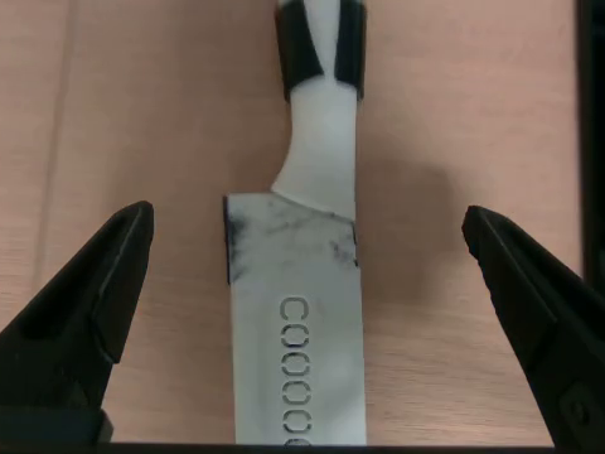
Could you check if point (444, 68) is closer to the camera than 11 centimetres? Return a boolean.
False
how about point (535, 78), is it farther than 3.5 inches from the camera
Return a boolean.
True
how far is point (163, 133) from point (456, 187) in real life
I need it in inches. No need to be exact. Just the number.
5
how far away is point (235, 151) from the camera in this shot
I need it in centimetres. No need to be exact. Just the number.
17
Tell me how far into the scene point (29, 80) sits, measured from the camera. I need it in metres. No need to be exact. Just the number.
0.16
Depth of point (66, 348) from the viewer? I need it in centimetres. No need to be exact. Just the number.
7
